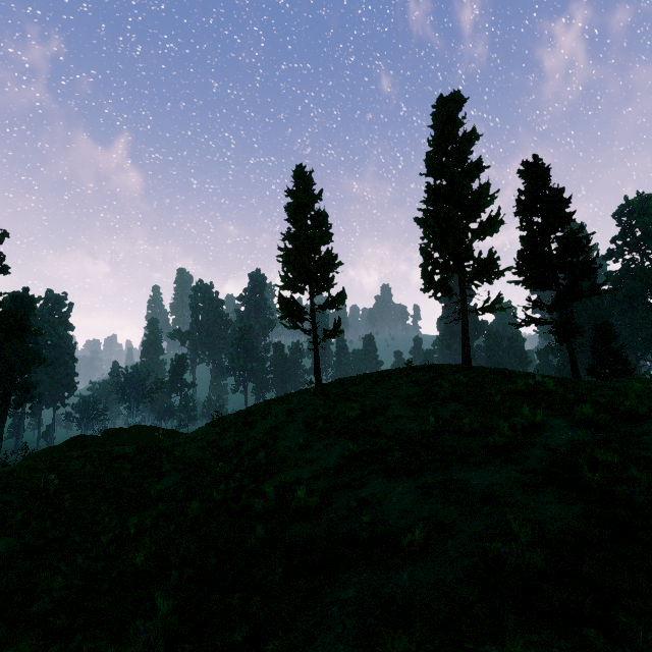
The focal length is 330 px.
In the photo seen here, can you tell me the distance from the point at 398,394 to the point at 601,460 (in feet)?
30.9

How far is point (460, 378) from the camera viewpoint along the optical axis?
1327cm

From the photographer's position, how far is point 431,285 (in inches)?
706

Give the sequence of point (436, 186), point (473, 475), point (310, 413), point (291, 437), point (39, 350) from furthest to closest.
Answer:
point (39, 350), point (436, 186), point (310, 413), point (291, 437), point (473, 475)

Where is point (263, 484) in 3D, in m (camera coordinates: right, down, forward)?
(-1.86, 4.70, 9.68)

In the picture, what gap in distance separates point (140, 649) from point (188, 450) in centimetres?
1460

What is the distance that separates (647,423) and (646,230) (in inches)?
3884

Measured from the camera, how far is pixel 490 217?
1786cm

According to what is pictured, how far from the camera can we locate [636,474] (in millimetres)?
3916

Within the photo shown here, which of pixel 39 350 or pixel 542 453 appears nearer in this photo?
pixel 542 453

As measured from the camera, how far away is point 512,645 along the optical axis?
92.8 inches

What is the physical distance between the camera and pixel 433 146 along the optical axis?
19016mm

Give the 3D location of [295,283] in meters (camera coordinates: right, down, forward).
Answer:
(-2.00, -2.81, 21.69)

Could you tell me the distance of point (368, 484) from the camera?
6777 mm

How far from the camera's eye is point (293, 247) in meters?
21.7

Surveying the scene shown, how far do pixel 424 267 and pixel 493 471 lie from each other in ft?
47.9

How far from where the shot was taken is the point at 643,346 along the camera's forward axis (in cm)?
7488

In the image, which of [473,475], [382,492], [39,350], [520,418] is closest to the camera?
[473,475]

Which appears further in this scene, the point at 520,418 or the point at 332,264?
the point at 332,264

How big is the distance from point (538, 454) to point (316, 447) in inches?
279

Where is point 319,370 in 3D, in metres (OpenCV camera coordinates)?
(-0.44, 2.92, 21.45)

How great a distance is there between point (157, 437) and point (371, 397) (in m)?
15.7

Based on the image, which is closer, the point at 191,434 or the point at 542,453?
the point at 542,453
